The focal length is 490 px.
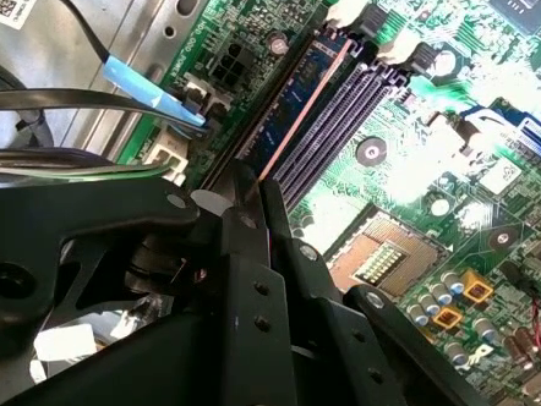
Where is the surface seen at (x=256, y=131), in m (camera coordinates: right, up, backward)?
(-0.005, 0.025, -0.172)

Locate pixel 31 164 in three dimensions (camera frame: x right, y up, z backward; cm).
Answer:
(-6.2, 1.0, -12.0)

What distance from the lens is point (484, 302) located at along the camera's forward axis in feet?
0.774

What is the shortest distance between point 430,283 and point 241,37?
13.9cm

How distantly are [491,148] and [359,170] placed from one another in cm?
5.1

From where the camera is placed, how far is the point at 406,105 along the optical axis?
18.1 centimetres

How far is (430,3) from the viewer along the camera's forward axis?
0.164 meters

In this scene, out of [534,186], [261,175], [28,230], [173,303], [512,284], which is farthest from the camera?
[512,284]

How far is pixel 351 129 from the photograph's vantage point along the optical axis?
0.580 feet

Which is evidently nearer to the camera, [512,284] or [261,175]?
[261,175]

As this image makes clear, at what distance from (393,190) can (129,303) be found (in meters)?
0.127

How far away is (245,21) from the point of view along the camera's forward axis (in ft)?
0.525

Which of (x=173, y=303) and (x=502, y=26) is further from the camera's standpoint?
(x=502, y=26)

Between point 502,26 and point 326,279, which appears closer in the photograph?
point 326,279

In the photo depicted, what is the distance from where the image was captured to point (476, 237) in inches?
8.50

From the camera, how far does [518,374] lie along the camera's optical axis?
0.866ft

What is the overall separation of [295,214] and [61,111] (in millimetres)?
101

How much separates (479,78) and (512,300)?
0.114 m

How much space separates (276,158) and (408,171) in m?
0.055

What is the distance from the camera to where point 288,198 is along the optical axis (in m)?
0.188

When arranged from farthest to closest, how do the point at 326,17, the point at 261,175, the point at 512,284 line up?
the point at 512,284 → the point at 261,175 → the point at 326,17

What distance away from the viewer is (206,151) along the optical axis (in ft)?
0.593

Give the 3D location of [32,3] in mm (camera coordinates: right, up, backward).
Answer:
(-74, 63, -145)
